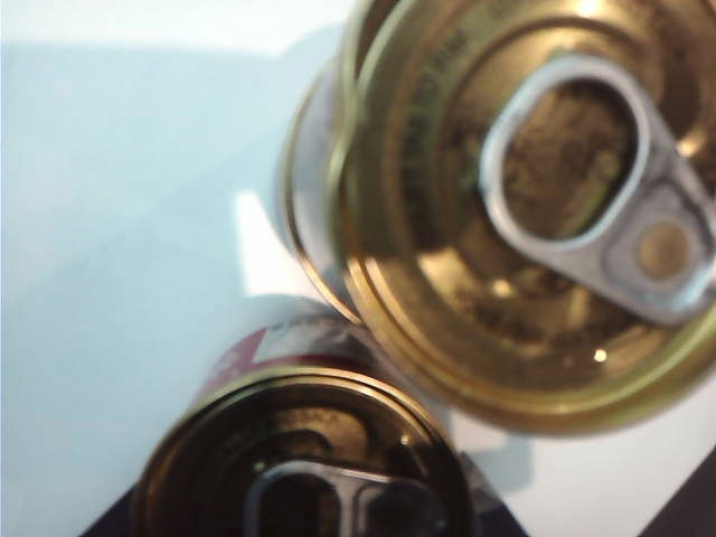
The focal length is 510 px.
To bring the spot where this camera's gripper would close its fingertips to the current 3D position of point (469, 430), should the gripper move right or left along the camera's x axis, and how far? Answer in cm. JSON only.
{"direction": "right", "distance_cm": 3.5}

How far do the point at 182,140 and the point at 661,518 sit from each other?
6.46 inches

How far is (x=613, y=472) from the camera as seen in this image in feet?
0.46

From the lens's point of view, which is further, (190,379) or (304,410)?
(190,379)

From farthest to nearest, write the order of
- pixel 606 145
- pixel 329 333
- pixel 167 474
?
pixel 329 333 > pixel 167 474 > pixel 606 145

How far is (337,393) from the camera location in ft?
0.27

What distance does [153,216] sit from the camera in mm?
105

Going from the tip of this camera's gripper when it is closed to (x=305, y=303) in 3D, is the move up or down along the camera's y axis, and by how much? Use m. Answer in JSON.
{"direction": "up", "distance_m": 0.030}

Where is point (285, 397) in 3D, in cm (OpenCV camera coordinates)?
(-1.3, 2.1, 8.1)

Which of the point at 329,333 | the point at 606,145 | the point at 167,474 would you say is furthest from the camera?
the point at 329,333

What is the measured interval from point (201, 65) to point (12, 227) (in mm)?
49

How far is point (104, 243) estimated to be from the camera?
0.338 ft

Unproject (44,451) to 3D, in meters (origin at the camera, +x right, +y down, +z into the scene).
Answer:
(-0.067, 0.038, 0.106)

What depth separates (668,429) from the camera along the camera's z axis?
14.4cm

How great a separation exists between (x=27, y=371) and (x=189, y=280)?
3.6cm

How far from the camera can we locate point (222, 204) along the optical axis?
4.23 inches

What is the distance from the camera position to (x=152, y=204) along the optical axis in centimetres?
10.4

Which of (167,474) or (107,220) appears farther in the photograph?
(107,220)

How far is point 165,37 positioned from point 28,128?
1.23 inches

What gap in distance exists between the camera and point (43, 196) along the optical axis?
9.9cm

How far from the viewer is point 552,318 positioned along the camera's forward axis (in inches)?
2.10

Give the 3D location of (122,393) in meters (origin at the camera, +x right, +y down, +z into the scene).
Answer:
(-0.052, 0.026, 0.108)

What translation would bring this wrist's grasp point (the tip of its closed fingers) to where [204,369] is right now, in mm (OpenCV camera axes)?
(-26, -16, 16)

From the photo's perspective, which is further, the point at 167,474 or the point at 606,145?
the point at 167,474

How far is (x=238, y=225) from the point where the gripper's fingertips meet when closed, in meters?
0.05
